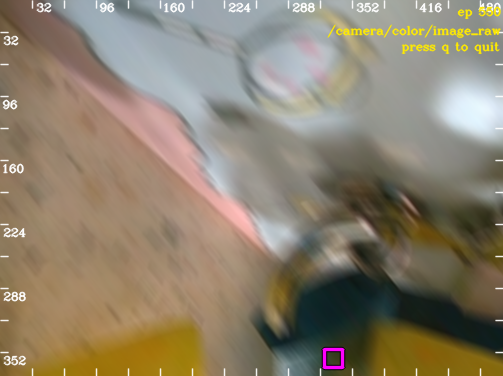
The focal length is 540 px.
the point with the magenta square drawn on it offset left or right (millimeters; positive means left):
-9
